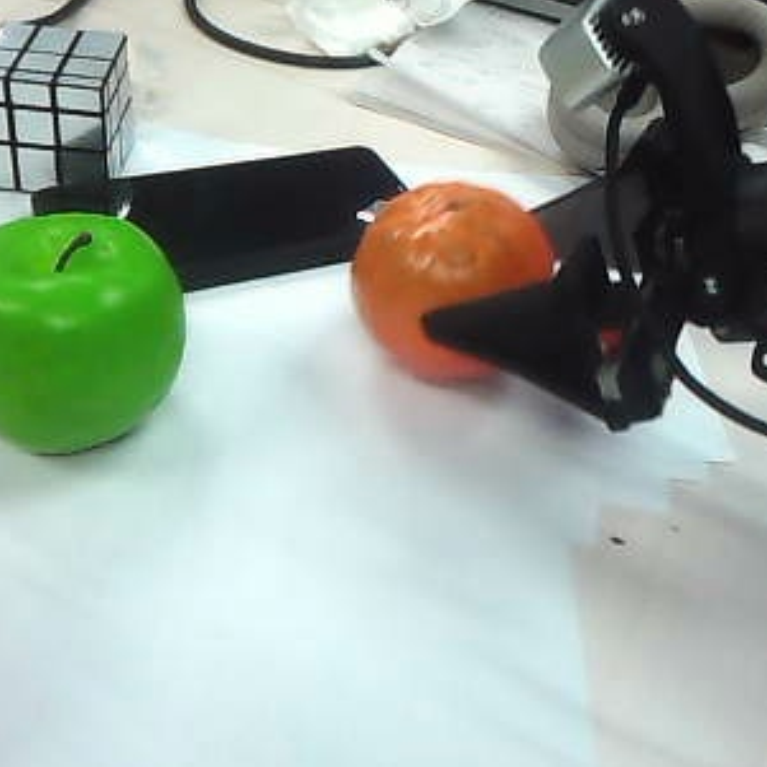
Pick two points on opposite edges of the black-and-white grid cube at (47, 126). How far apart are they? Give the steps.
Physical size: about 7.5 cm
Opposite edges: (47, 26), (47, 187)
Apparent size = 187 - 26 = 161 px
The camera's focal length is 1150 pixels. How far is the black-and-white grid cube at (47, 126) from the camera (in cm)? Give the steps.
Depth = focal length * physical size / apparent size = 1150 * 7.5 / 161 = 53.6 cm
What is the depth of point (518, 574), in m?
0.392
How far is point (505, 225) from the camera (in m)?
0.427
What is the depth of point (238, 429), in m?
0.429
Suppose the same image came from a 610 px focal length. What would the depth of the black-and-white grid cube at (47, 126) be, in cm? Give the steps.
Depth = focal length * physical size / apparent size = 610 * 7.5 / 161 = 28.4 cm
